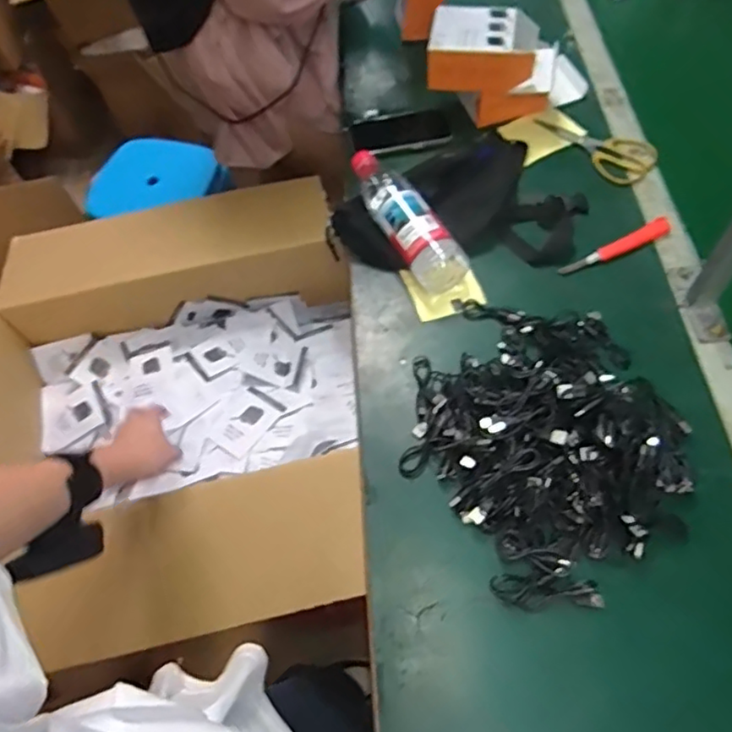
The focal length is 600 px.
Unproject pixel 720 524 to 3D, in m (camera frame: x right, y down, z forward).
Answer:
(0.350, 0.156, 0.594)

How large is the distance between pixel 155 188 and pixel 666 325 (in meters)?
1.124

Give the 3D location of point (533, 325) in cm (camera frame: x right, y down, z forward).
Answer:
(19.7, -4.7, 70.9)

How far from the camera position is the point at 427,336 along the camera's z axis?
2.389 ft

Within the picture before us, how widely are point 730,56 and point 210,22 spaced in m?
0.911

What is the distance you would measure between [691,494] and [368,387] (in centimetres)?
35.5

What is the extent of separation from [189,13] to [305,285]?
43.2cm

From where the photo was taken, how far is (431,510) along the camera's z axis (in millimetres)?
626

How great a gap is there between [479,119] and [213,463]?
2.042ft

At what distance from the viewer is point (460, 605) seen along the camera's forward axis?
0.580m

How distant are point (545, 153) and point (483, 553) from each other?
57.2 centimetres

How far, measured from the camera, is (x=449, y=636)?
56.9cm

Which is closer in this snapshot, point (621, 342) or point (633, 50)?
point (621, 342)

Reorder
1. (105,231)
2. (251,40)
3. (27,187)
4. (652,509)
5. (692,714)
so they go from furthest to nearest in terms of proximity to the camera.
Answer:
(27,187), (105,231), (251,40), (652,509), (692,714)

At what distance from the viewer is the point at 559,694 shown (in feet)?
1.819

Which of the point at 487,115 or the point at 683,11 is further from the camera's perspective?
the point at 683,11

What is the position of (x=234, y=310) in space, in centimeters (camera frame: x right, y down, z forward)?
(-21.0, -8.8, 96.3)

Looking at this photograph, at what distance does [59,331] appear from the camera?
0.929m

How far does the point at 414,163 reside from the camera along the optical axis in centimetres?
86.6

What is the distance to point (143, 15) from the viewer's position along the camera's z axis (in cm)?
91.3

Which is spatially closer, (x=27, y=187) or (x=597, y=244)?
(x=597, y=244)

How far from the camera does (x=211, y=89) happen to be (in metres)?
0.923

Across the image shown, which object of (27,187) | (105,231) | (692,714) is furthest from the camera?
(27,187)
